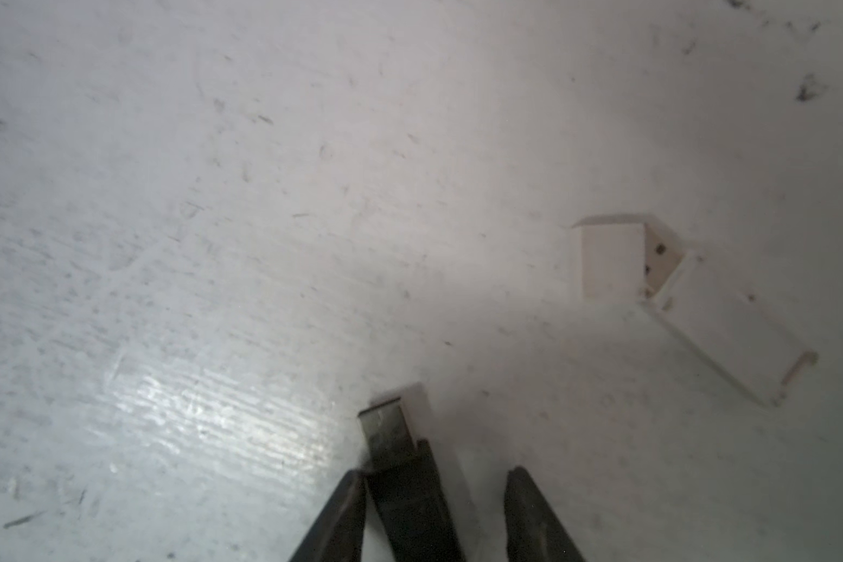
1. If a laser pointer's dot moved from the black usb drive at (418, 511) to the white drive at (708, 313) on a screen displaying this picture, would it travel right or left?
Right
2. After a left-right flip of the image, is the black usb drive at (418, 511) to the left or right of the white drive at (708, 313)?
Right
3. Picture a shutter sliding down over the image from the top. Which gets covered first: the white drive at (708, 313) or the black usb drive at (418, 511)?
The white drive
